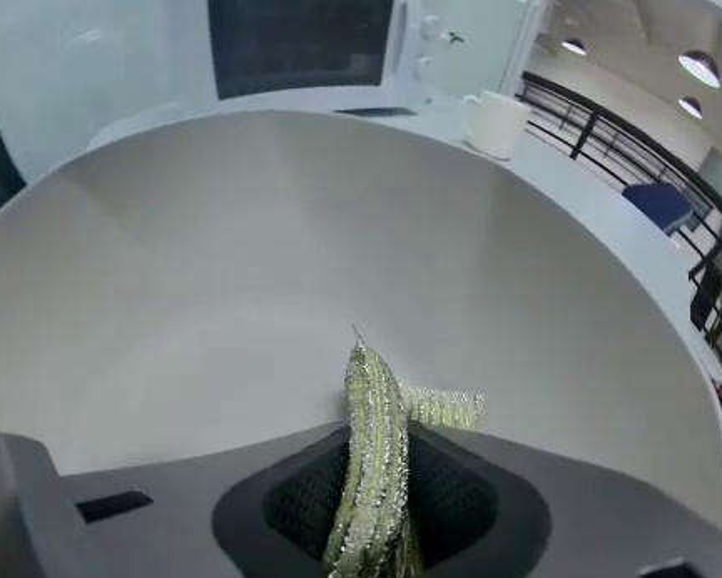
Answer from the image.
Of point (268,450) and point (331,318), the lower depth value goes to point (268,450).
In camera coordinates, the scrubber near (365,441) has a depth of 8.0 centimeters.
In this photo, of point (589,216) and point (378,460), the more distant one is point (589,216).
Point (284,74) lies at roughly 28.5 centimeters from the camera.
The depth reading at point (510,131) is 31.4 centimeters.
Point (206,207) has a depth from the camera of 12.8 centimeters.
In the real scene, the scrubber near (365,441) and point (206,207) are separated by 14.0 centimeters, point to point.
